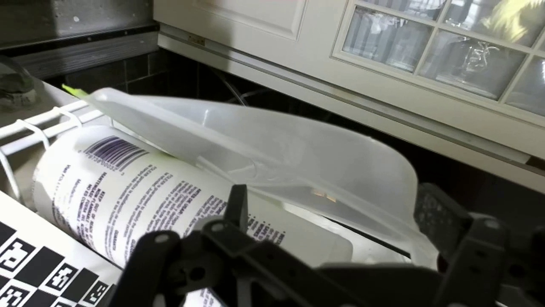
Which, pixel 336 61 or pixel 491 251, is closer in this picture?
pixel 491 251

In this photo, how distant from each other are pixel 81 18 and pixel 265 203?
1.58 m

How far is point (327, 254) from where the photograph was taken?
172 mm

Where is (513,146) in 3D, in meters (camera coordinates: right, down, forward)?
(0.921, -0.035, 1.207)

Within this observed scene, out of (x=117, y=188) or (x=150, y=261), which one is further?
(x=117, y=188)

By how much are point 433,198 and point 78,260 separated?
0.21m

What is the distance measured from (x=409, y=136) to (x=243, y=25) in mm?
888

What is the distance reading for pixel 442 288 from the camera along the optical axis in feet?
0.25

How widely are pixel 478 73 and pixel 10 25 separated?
170.9 cm

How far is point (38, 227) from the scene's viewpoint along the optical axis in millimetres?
169

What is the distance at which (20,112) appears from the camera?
2.494ft

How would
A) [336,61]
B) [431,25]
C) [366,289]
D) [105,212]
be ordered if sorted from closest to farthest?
[366,289], [105,212], [431,25], [336,61]

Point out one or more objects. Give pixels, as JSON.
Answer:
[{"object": "translucent pan", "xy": [297, 149]}]

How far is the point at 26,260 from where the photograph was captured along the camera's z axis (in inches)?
6.65

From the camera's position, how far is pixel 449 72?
1.17 meters

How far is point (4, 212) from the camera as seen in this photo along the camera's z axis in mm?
151

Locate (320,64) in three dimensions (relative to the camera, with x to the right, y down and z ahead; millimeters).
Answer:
(197, -394, 1351)

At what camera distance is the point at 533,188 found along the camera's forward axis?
1.26 meters
